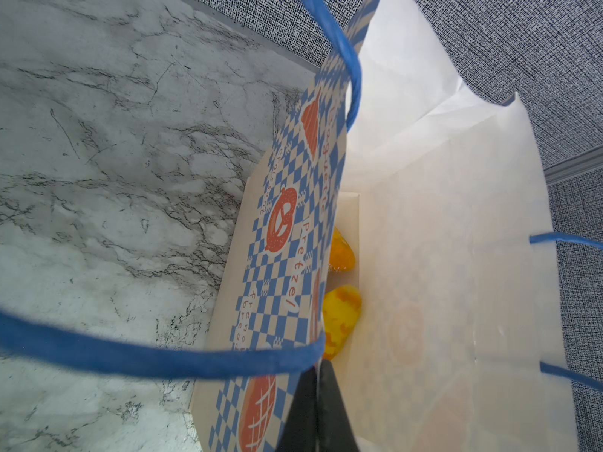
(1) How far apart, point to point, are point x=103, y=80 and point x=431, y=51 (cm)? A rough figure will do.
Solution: 37
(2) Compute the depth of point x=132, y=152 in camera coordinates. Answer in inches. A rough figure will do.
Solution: 12
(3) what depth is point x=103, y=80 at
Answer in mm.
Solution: 321
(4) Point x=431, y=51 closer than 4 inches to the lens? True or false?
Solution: false
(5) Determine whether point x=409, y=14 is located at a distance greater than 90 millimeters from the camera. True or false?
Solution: true
